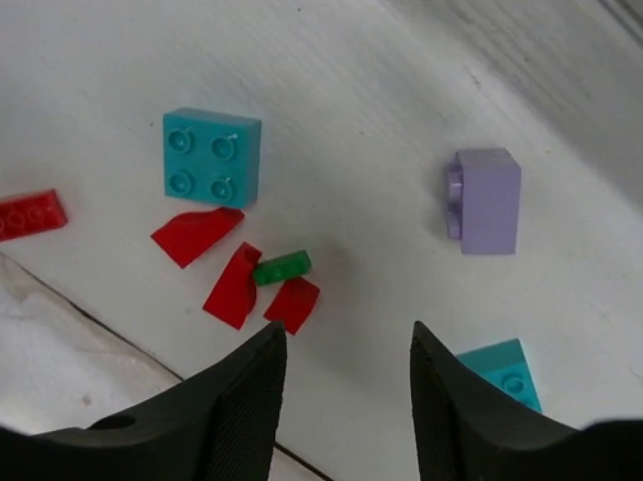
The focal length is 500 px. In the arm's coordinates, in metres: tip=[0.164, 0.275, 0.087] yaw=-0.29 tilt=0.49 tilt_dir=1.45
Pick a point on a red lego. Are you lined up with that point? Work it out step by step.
Red lego: pixel (1, 219)
Spot straight below the gripper: (369, 248)
Gap right in the image: about -0.152 m
Gap up in the image: about 0.014 m
Image right, in the arm's axes = (cos(yaw), sin(yaw)) = (cos(-0.29), sin(-0.29)) = (0.958, -0.286)
Image up, in the arm's axes = (-sin(yaw), cos(yaw)) = (0.286, 0.958)
Move = gap right * image right + gap up * image up = -0.152 * (0.958, -0.286) + 0.014 * (0.286, 0.958) = (-0.142, 0.057) m
New position = tip + move = (0.164, 0.275) + (-0.142, 0.057) = (0.022, 0.332) m
Length of the move = sqrt((-0.142)^2 + 0.057^2) = 0.153 m
Lined up (within 0.02 m)? 0.153 >= 0.02, so no
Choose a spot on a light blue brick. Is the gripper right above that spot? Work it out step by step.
Light blue brick: pixel (209, 147)
Spot straight below the gripper: (369, 248)
Gap right in the image: about -0.056 m
Gap up in the image: about 0.046 m
Image right, in the arm's axes = (cos(yaw), sin(yaw)) = (cos(-0.29), sin(-0.29)) = (0.958, -0.286)
Image up, in the arm's axes = (-sin(yaw), cos(yaw)) = (0.286, 0.958)
Move = gap right * image right + gap up * image up = -0.056 * (0.958, -0.286) + 0.046 * (0.286, 0.958) = (-0.040, 0.060) m
New position = tip + move = (0.164, 0.275) + (-0.040, 0.060) = (0.124, 0.335) m
Length of the move = sqrt((-0.040)^2 + 0.060^2) = 0.072 m
Lined up (within 0.02 m)? 0.072 >= 0.02, so no
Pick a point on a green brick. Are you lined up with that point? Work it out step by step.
Green brick: pixel (295, 264)
Spot straight below the gripper: (369, 248)
Gap right in the image: about -0.030 m
Gap up in the image: about -0.005 m
Image right, in the arm's axes = (cos(yaw), sin(yaw)) = (cos(-0.29), sin(-0.29)) = (0.958, -0.286)
Image up, in the arm's axes = (-sin(yaw), cos(yaw)) = (0.286, 0.958)
Move = gap right * image right + gap up * image up = -0.030 * (0.958, -0.286) + (-0.005) * (0.286, 0.958) = (-0.030, 0.004) m
New position = tip + move = (0.164, 0.275) + (-0.030, 0.004) = (0.134, 0.279) m
Length of the move = sqrt((-0.030)^2 + 0.004^2) = 0.030 m
Lined up (within 0.02 m)? 0.030 >= 0.02, so no
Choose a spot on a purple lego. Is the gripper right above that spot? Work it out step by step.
Purple lego: pixel (483, 177)
Spot straight below the gripper: (369, 248)
Gap right in the image: about 0.041 m
Gap up in the image: about 0.039 m
Image right, in the arm's axes = (cos(yaw), sin(yaw)) = (cos(-0.29), sin(-0.29)) = (0.958, -0.286)
Image up, in the arm's axes = (-sin(yaw), cos(yaw)) = (0.286, 0.958)
Move = gap right * image right + gap up * image up = 0.041 * (0.958, -0.286) + 0.039 * (0.286, 0.958) = (0.050, 0.026) m
New position = tip + move = (0.164, 0.275) + (0.050, 0.026) = (0.214, 0.301) m
Length of the move = sqrt(0.050^2 + 0.026^2) = 0.056 m
Lined up (within 0.02 m)? 0.056 >= 0.02, so no
